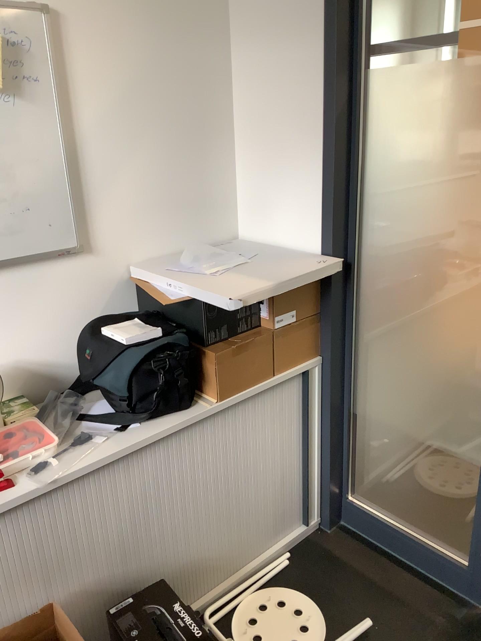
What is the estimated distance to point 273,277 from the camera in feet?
5.37

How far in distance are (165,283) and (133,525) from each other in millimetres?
738

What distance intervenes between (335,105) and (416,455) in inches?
68.8

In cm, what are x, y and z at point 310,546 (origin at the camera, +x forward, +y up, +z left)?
(212, -92, -28)

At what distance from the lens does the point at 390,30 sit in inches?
102

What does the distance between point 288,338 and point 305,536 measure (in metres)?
0.89

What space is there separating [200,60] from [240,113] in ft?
0.75

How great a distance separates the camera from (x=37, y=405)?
164 cm

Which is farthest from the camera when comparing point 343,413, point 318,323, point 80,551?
point 343,413

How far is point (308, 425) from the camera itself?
2.03 metres

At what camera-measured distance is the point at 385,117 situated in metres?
1.78

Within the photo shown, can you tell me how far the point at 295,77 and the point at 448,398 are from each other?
1.20 metres

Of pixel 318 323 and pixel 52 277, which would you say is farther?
pixel 318 323

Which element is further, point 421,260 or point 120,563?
point 421,260

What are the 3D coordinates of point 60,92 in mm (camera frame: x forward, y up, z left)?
(1558, 646, 524)

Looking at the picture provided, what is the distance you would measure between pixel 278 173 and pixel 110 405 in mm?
1001

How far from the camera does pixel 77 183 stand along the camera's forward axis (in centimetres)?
166

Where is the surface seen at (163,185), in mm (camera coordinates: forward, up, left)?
(1885, 454, 271)

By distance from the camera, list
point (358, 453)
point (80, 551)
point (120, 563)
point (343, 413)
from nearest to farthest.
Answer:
point (80, 551) → point (120, 563) → point (343, 413) → point (358, 453)

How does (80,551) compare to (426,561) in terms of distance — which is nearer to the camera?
(80,551)

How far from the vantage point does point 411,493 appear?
239 centimetres

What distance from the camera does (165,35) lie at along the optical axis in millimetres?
1763

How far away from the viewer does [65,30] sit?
1.53m
